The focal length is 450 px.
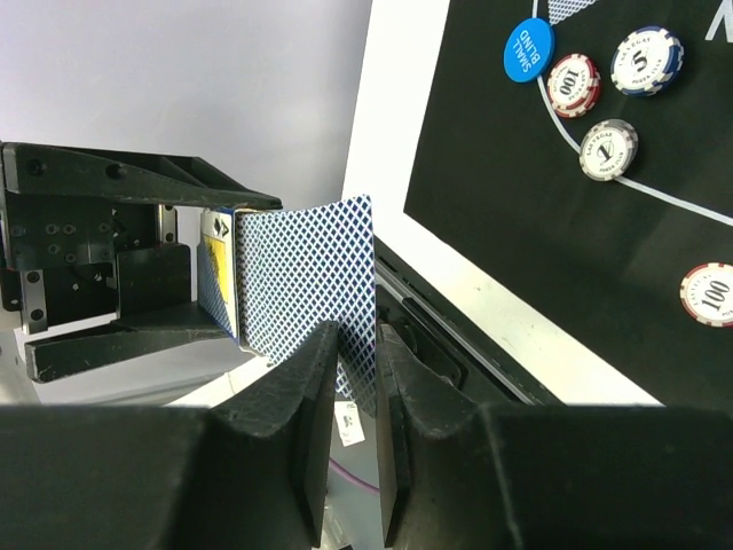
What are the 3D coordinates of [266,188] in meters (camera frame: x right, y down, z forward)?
(-0.150, -0.130, 0.693)

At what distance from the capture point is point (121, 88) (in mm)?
543

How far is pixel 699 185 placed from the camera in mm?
282

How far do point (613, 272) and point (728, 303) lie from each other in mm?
77

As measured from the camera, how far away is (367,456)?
713 mm

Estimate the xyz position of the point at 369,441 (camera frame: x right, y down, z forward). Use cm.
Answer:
(0.8, 26.2, 70.1)

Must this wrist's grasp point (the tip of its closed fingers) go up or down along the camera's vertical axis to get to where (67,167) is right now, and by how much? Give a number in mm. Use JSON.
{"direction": "up", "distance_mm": 68}

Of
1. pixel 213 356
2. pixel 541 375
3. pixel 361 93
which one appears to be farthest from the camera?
pixel 213 356

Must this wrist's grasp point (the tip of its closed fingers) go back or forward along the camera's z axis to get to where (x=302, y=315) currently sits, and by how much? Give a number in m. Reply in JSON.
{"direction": "forward", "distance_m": 0.022}

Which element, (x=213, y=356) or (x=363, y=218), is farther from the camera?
(x=213, y=356)

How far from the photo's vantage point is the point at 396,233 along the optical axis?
58.9 cm

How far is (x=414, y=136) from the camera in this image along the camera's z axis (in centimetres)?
53.7

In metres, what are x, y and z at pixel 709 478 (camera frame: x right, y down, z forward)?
(0.024, 0.014, 0.031)

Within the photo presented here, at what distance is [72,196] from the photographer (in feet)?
0.75

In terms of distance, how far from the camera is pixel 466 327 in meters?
0.49

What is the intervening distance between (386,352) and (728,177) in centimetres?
27.7

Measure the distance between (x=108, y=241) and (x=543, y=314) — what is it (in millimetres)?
339

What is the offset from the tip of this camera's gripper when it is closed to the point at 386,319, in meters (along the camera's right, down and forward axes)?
(0.033, 0.043, 0.457)

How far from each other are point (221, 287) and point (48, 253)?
0.09 meters

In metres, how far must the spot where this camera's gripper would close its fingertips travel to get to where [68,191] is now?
0.16

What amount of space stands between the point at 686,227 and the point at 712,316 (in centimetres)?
5.9

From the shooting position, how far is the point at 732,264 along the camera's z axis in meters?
0.27

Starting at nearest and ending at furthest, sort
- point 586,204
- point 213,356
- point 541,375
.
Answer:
point 586,204 → point 541,375 → point 213,356

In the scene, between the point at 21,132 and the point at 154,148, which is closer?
the point at 21,132

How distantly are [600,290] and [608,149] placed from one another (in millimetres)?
106

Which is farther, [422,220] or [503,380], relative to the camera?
[422,220]

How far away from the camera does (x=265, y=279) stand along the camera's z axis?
194 millimetres
